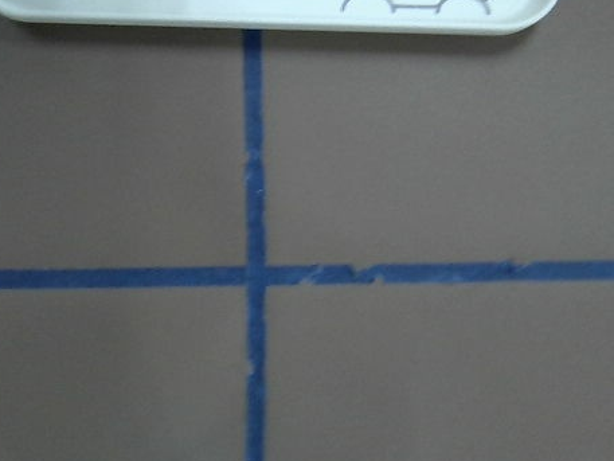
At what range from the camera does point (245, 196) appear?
1.034ft

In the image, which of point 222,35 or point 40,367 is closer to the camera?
point 40,367

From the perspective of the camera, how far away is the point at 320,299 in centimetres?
31.3

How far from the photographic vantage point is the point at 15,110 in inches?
12.22

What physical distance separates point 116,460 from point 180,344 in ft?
0.20

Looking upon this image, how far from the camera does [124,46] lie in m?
0.32

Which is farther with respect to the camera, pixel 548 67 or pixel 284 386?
pixel 548 67

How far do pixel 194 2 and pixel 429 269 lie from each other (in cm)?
18.5

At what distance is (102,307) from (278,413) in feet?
0.33

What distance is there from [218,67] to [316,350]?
153 mm

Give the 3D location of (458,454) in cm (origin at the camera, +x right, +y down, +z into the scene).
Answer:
(7.3, 10.8, 31.0)

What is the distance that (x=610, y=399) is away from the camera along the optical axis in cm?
31.8

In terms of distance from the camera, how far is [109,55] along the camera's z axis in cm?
31.7

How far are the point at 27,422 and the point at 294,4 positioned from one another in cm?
25.1

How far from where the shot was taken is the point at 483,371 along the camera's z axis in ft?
1.03

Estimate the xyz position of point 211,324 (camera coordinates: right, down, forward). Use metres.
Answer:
(-0.047, 0.047, 0.307)

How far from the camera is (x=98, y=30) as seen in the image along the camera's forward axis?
1.046ft

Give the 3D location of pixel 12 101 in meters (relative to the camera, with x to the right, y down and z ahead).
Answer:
(-0.153, -0.067, 0.311)

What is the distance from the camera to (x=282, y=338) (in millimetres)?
309

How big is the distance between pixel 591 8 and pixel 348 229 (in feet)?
0.58

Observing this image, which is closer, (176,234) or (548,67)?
(176,234)
